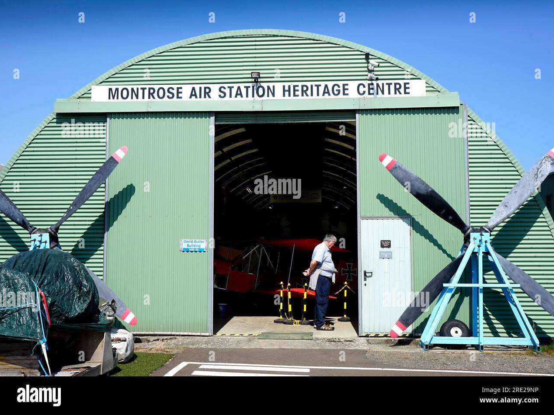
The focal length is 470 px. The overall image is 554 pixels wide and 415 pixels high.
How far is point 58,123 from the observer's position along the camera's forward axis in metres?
10.6

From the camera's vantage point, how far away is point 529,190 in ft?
29.1

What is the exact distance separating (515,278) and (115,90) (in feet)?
29.7

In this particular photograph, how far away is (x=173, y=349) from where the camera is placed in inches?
343

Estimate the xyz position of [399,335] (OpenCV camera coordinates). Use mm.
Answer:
(2363, 2485, 9106)

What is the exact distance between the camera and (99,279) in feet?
29.7

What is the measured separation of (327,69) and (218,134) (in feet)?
12.4

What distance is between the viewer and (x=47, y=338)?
18.8ft

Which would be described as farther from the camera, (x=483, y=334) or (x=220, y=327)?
(x=220, y=327)

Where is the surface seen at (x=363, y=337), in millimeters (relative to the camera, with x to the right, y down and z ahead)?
(1777, 2665, 9669)

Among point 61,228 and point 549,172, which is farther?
point 61,228

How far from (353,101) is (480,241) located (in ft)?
12.6

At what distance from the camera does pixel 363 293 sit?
9732 millimetres

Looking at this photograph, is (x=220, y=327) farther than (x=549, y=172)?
Yes

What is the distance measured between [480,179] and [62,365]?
8343 mm

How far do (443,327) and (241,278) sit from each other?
6383mm

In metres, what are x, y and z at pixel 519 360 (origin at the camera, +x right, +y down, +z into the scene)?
(4.12, 2.60, 8.01)

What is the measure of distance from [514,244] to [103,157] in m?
8.92

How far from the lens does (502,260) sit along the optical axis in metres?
8.75

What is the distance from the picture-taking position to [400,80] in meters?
10.0
